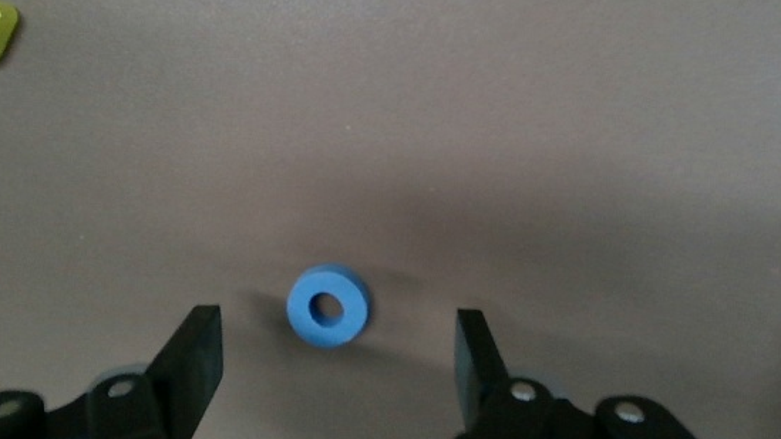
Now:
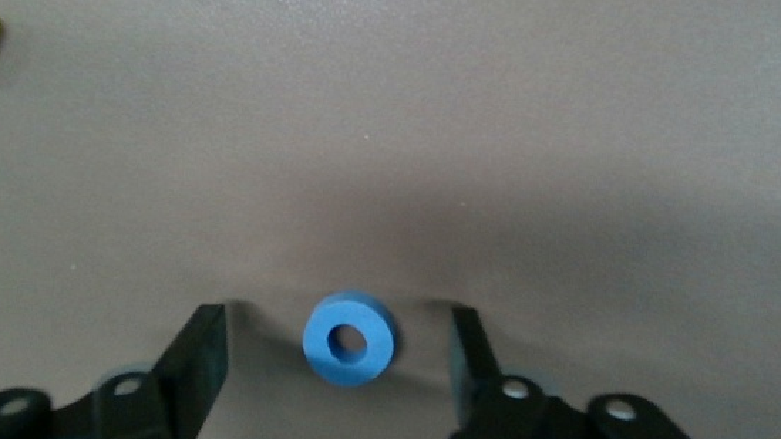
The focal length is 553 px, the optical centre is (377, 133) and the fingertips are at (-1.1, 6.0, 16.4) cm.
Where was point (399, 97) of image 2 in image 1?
[378, 93]
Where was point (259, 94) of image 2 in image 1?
[253, 87]
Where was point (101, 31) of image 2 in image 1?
[112, 26]
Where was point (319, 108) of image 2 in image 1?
[306, 101]
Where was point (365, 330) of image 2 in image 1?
[342, 298]
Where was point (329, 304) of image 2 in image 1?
[311, 275]
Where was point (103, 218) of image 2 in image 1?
[109, 194]
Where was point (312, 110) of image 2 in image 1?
[300, 102]
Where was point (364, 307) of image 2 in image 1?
[342, 278]
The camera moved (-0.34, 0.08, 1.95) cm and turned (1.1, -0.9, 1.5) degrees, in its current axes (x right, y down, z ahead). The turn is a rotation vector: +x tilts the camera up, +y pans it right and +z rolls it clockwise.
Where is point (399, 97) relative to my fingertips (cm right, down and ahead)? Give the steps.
Match in image 1: (378, 93)
Lens distortion: small
With the camera's turn undone = (378, 93) rotated by (-1.1, 0.9, -1.5) degrees = (386, 104)
Disparity in x = 386 − 399 = -13 px
Pixels from centre = 386 − 377 = 9 px
Depth = (focal length × move right − pixels from centre × move ahead) ÷ disparity = (553 × (-0.34) − 9 × 1.95) ÷ (-13) = (-188.02 − 17.55) ÷ (-13) = -205.57 ÷ (-13) = 15.8 cm
Right of the camera = (x − centre x) × depth ÷ focal length = (399 − 377) × 15.8 ÷ 553 = 0.6 cm
Down from the camera = (y − centre y) × depth ÷ focal length = (97 − 133) × 15.8 ÷ 553 = -1.0 cm
Offset = (right, down, depth) − fingertips = (0.6, -1.0, 15.8) − (-1.1, 6.0, 16.4) = (1.7, -7.0, -0.6) cm
Between the fingers? no
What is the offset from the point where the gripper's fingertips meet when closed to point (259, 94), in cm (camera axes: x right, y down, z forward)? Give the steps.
Match in image 1: (253, 87)
Lens distortion: small
With the camera's turn undone = (253, 87) rotated by (-1.1, 0.9, -1.5) degrees = (261, 101)
Disparity in y = 101 − 94 = 7 px, too small to triangulate
Depth by eye ≈ 15.6 cm
Right of the camera = (x − centre x) × depth ÷ focal length = (259 − 377) × 15.6 ÷ 553 = -3.3 cm
Down from the camera = (y − centre y) × depth ÷ focal length = (94 − 133) × 15.6 ÷ 553 = -1.1 cm
Offset = (right, down, depth) − fingertips = (-3.3, -1.1, 15.6) − (-1.1, 6.0, 16.4) = (-2.2, -7.1, -0.8) cm
Between the fingers? no
